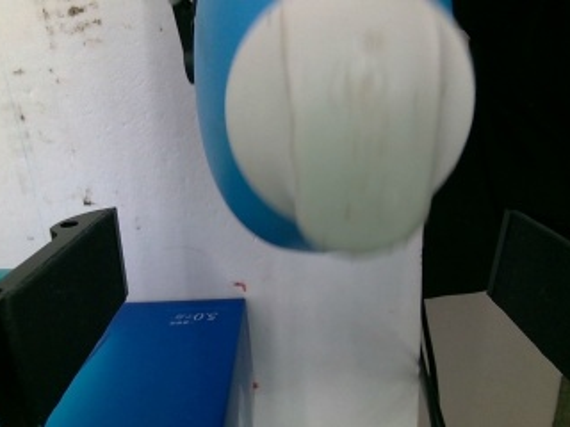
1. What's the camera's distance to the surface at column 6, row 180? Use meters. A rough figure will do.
0.29
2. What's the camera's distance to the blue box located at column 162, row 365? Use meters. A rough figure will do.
0.23
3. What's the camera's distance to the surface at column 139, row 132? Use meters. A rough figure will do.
0.28
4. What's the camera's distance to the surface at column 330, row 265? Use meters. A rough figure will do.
0.31
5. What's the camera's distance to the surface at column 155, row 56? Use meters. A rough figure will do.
0.27
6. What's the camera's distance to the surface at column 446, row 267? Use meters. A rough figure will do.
0.40
